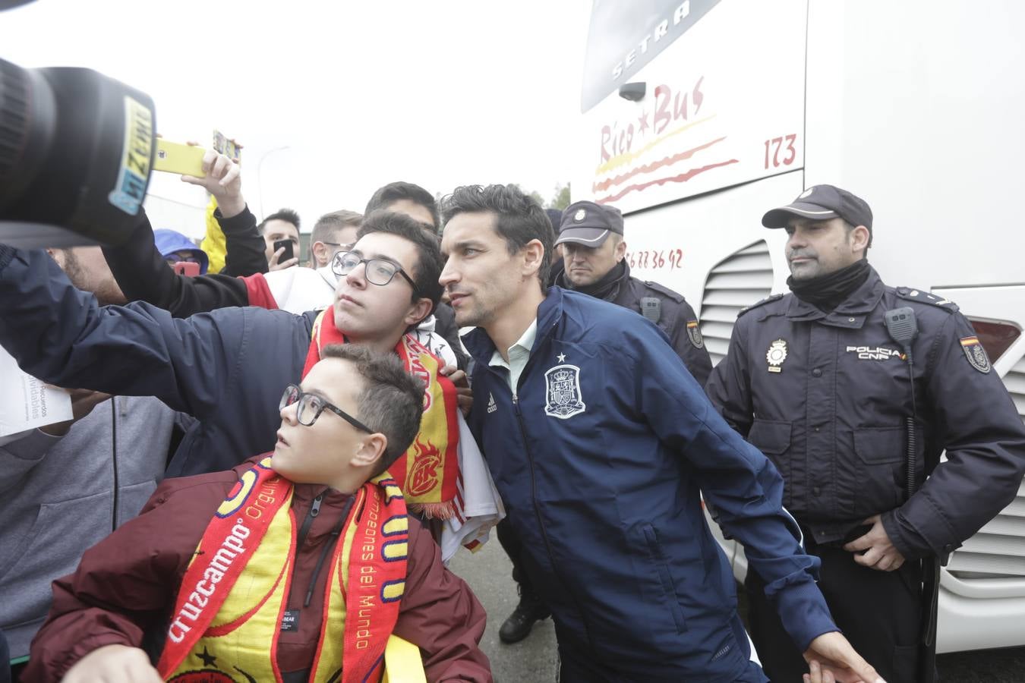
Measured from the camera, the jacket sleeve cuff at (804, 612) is 112.2 centimetres away.
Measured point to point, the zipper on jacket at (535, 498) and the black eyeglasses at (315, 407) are 41.7 centimetres apart.
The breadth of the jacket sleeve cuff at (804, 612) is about 10.0 centimetres.
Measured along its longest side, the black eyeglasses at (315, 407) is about 15.3 centimetres.
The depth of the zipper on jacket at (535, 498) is 119.9 centimetres.
